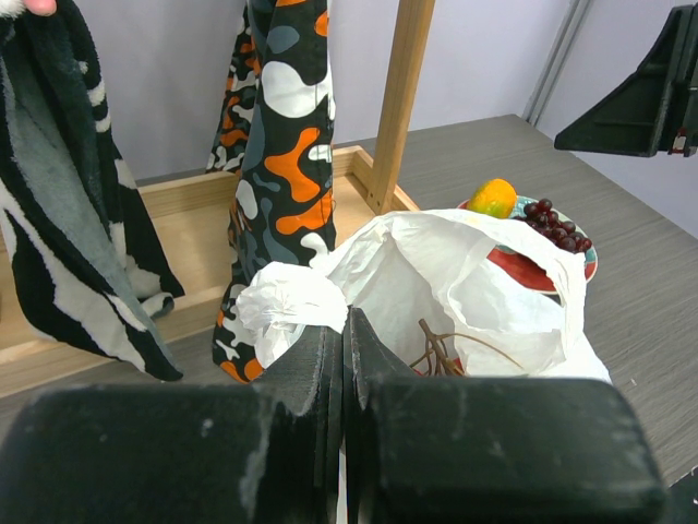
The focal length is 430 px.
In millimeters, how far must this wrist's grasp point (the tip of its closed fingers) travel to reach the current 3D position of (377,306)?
262

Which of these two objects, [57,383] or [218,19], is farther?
[218,19]

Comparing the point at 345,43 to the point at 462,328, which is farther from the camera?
the point at 345,43

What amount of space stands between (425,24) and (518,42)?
50.0 centimetres

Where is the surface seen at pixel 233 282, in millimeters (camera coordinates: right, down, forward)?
(-121, 18, 446)

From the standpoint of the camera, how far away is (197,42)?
60.1 centimetres

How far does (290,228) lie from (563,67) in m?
0.882

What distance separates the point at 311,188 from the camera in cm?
28.2

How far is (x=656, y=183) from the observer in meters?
0.792

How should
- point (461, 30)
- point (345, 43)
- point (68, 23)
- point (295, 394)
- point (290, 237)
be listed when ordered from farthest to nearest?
point (461, 30) → point (345, 43) → point (290, 237) → point (68, 23) → point (295, 394)

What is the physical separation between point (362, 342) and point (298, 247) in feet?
0.704

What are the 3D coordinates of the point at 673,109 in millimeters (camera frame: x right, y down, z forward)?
(244, -117, 319)

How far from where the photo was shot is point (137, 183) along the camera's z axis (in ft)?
2.283

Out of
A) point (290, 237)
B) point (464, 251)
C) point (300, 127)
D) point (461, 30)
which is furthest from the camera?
point (461, 30)

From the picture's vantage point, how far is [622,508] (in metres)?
0.029

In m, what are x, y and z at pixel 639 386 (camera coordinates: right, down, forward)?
(0.344, 0.145, 0.503)

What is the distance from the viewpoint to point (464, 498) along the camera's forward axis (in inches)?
1.16

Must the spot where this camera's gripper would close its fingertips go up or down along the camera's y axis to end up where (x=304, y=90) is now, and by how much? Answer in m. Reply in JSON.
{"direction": "up", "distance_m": 0.117}

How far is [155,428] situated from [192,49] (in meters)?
0.688

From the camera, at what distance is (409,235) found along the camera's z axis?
35.3 centimetres

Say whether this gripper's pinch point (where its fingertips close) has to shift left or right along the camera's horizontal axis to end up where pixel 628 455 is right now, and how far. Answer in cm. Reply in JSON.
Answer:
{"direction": "right", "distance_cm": 2.4}

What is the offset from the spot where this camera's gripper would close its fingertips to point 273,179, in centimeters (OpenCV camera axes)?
(-4.7, -7.4, 13.1)

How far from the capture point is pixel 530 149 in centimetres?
88.4

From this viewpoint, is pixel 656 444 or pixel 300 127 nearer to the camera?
pixel 300 127

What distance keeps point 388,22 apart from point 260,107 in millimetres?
553

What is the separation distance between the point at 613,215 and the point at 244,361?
674mm

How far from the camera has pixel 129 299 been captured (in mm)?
306
